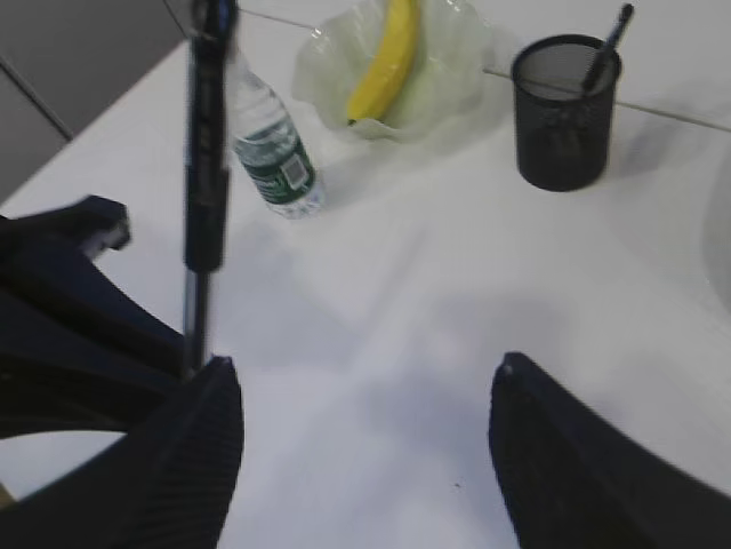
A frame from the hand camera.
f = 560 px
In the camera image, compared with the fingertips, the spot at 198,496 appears lower.
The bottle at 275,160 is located 407 millimetres from the end effector's fingertips.
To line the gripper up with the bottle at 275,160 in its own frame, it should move 70 millimetres left and 61 millimetres down.
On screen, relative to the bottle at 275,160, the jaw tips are lower.
